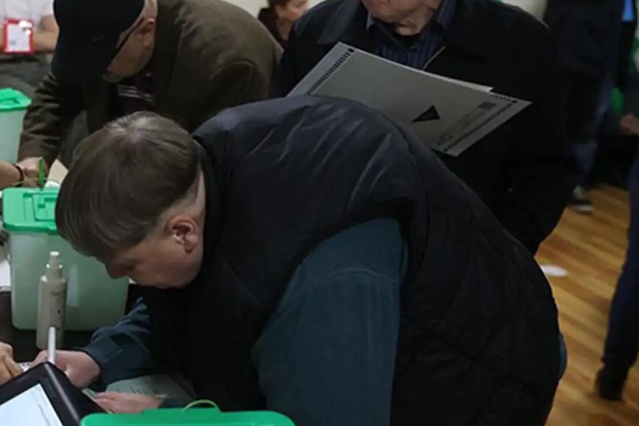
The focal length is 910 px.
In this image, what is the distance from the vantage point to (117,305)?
141 centimetres

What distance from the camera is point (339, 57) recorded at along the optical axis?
134cm

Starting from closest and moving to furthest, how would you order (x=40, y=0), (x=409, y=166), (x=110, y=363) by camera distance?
(x=409, y=166)
(x=110, y=363)
(x=40, y=0)

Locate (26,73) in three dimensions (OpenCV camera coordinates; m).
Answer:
(-1.29, -0.62, 4.02)

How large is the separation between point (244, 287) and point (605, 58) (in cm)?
397

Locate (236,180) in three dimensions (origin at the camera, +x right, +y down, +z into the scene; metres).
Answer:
(-0.09, -0.04, 1.00)

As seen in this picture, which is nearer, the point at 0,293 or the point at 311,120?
the point at 311,120

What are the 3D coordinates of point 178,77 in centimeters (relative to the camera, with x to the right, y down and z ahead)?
(-28, -27, 182)

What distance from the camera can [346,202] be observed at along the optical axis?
95 centimetres

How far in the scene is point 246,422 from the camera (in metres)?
0.80

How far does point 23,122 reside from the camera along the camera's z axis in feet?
6.77

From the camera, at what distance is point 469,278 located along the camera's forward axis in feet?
3.56

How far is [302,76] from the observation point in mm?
1662

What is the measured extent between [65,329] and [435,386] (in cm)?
60

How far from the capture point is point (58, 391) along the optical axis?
3.31 ft

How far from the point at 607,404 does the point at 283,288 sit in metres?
2.13

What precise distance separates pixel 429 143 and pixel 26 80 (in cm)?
287

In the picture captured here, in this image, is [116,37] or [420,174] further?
[116,37]

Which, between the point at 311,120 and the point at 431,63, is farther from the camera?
the point at 431,63

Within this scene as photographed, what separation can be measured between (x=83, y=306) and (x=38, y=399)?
1.25 feet

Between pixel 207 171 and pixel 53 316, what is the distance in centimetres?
46

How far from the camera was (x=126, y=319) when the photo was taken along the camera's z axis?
1.32 meters

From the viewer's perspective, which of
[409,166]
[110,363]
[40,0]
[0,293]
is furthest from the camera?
[40,0]
